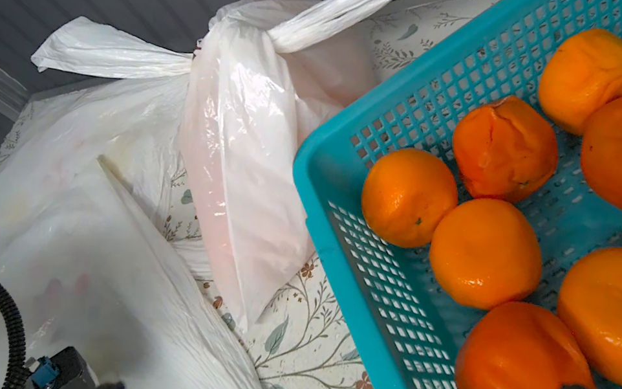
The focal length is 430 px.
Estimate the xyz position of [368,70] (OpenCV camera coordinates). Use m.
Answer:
(0.059, -0.116, 0.426)

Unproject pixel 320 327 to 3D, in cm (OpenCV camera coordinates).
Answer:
(0.9, 10.3, 37.6)

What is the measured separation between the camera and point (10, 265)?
1.976 ft

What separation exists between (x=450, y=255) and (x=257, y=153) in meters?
0.15

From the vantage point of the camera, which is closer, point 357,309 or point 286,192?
point 357,309

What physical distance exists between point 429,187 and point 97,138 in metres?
0.51

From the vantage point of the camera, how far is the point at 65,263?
55.7cm

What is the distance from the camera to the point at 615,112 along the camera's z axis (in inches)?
10.71

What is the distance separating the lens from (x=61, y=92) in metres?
0.83

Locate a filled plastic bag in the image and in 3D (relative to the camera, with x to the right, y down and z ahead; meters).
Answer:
[252, 156], at (-0.042, -0.027, 0.322)

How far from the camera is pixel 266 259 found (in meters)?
0.37

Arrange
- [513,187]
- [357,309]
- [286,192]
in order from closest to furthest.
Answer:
1. [357,309]
2. [513,187]
3. [286,192]

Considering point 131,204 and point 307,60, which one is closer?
point 307,60

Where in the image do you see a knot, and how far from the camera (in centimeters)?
(274, 32), 32.2 centimeters

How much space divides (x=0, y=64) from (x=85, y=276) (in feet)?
1.71

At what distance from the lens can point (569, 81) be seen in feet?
0.97

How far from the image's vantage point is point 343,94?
0.39 metres

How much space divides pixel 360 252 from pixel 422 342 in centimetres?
6.7

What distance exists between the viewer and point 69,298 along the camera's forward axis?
1.727 feet
